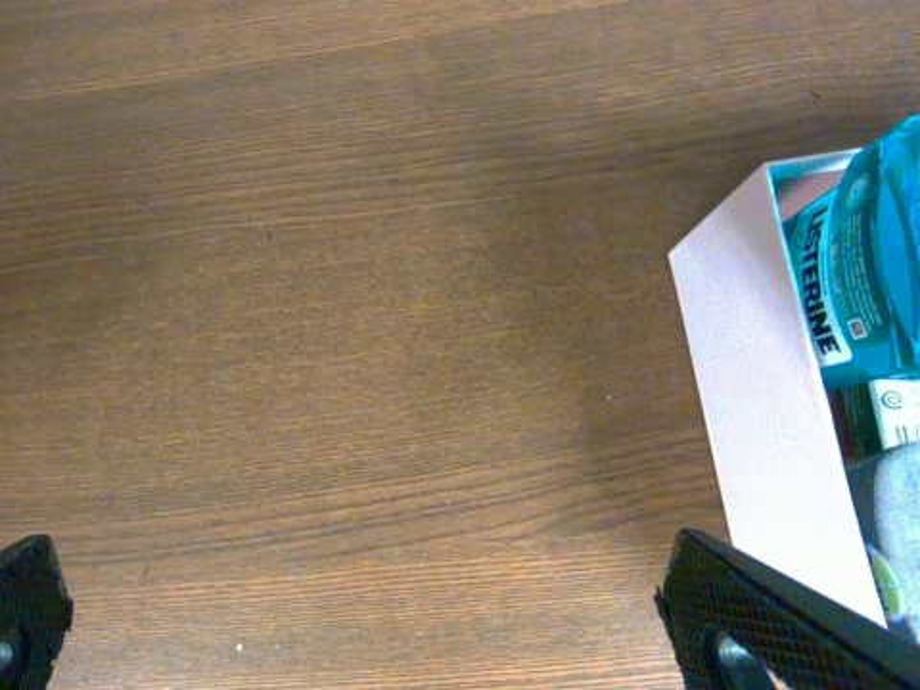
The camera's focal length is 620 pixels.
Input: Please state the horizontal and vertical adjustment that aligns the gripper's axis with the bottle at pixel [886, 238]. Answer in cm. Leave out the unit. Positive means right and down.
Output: (15.1, -2.2)
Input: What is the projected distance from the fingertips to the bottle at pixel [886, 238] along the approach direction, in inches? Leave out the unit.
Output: 4.1
